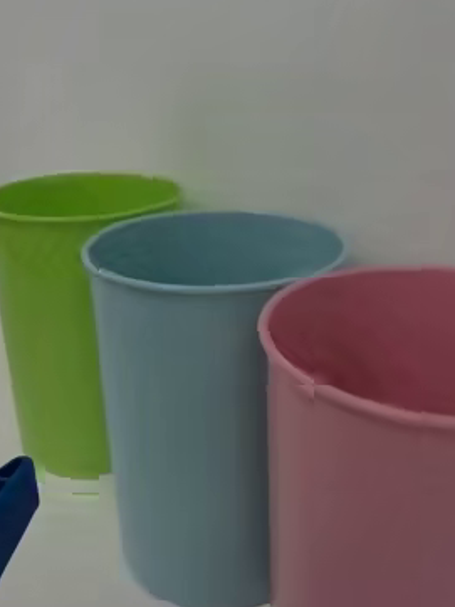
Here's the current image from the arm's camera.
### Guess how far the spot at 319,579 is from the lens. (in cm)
28.2 centimetres or so.

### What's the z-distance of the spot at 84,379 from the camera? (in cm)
51.9 centimetres from the camera.

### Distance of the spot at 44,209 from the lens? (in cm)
Maybe 60.7 centimetres.

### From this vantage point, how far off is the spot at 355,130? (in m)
Estimated at 0.435 metres.

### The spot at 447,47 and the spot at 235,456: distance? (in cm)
Somewhere around 26.4 centimetres.

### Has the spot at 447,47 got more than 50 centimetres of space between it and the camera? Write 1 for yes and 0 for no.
0

